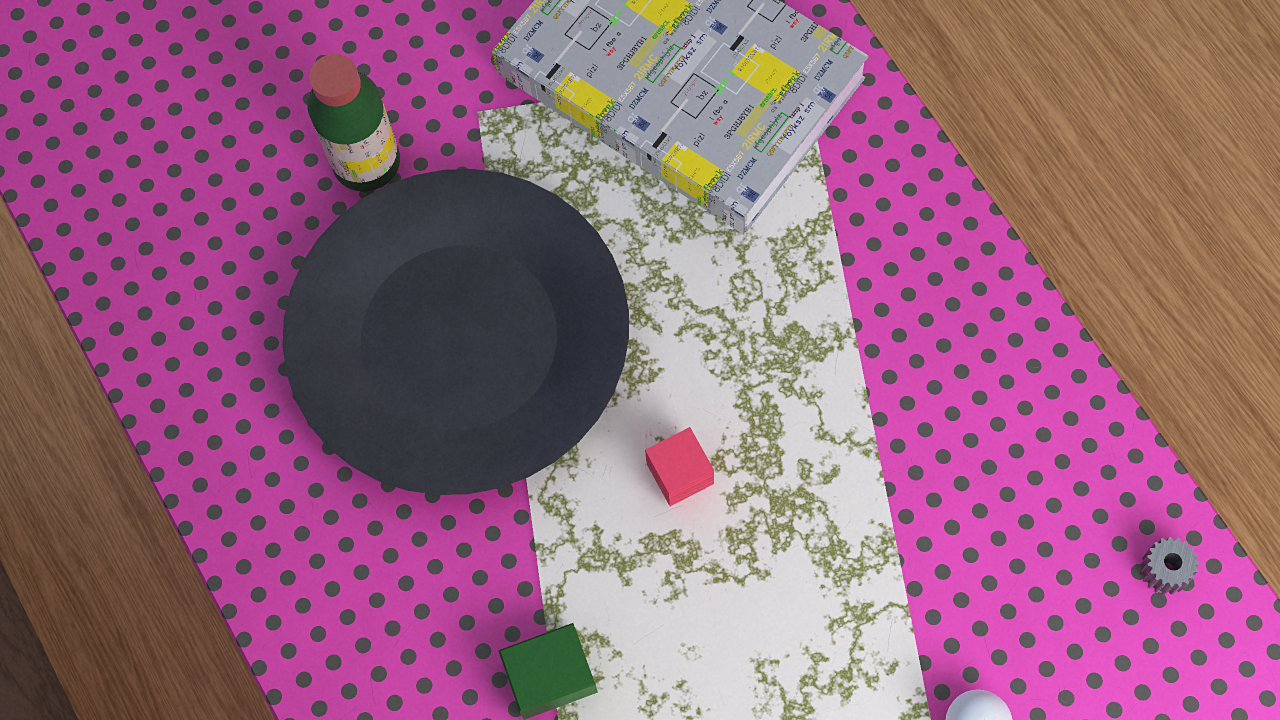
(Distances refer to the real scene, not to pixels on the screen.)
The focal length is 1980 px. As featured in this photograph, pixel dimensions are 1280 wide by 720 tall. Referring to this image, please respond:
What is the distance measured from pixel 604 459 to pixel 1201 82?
43.79 inches

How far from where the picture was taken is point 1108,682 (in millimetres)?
1216

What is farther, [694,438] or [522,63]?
[522,63]

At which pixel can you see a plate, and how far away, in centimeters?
(455,332), 130.1 centimeters

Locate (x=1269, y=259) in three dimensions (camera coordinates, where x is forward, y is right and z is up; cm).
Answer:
(205.0, 65.2, 10.4)

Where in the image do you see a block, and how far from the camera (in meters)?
(548,671), 1.198 meters

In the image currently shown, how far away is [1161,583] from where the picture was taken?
121.4 cm

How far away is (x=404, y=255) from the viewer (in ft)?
4.327

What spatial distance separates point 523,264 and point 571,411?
11.2 cm

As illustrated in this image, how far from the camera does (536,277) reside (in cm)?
131.2

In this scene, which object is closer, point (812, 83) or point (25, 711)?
point (812, 83)

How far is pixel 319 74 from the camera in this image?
1.235 metres

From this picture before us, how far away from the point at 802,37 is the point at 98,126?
0.487 metres

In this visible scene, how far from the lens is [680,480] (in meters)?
1.233

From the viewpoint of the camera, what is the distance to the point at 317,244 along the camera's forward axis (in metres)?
1.307

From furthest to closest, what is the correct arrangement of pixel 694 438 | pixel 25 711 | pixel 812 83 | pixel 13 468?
pixel 13 468 > pixel 25 711 > pixel 812 83 > pixel 694 438

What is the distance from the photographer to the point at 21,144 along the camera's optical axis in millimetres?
1363

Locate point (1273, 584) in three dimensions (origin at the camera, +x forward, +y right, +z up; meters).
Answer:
(1.937, 0.620, -0.220)

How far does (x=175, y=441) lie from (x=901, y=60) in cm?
110.0
